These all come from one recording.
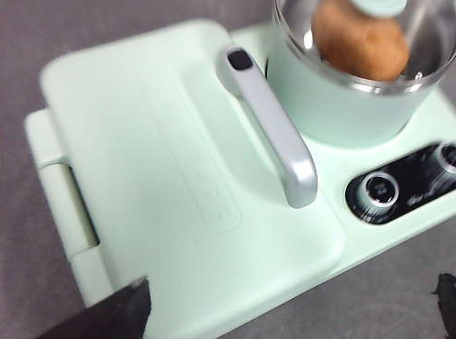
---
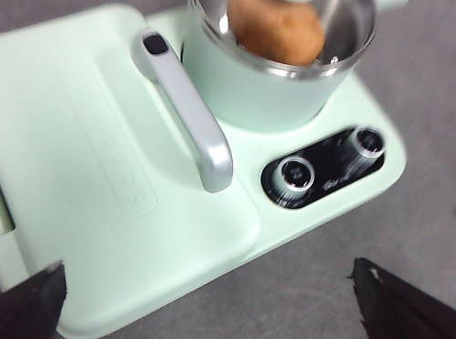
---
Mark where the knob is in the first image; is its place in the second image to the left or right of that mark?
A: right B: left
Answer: B
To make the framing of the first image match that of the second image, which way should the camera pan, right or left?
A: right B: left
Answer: A
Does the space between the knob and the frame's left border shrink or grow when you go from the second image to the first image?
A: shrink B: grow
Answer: B
